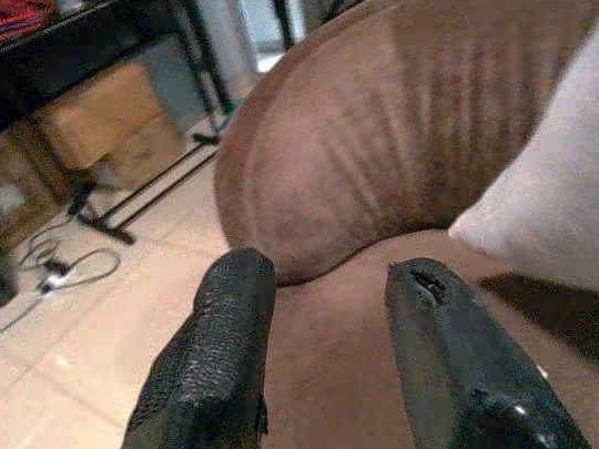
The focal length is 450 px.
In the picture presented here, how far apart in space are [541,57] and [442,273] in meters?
0.622

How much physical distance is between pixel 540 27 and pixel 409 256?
0.353m

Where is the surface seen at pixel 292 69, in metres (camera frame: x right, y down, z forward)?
(-0.010, -0.229, 0.674)

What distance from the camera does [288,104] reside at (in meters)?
0.653

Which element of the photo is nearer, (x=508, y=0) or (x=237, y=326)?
(x=237, y=326)

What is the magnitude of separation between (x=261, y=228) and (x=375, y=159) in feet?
0.669

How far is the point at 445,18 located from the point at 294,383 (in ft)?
1.753

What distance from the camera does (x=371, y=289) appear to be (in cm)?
65.8

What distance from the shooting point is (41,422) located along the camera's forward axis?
1.105 meters

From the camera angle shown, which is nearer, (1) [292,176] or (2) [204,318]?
(2) [204,318]

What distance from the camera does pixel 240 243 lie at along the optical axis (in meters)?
0.671

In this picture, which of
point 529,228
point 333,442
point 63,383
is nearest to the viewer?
point 529,228

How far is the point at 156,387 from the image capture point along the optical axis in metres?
0.061

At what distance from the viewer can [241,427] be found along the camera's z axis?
63 mm

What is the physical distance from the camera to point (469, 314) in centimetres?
7.2

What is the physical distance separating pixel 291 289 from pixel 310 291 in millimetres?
34

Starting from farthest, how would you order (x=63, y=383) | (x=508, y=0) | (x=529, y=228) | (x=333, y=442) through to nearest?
(x=63, y=383)
(x=508, y=0)
(x=333, y=442)
(x=529, y=228)

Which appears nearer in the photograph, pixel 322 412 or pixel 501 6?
pixel 322 412

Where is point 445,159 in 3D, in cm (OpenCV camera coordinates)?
(21.8, -9.8, 68.0)

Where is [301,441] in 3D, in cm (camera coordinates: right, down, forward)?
(0.2, 24.8, 50.7)

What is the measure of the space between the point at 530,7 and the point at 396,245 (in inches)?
14.76

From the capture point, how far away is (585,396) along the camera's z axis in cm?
46.2

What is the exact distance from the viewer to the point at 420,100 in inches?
26.09
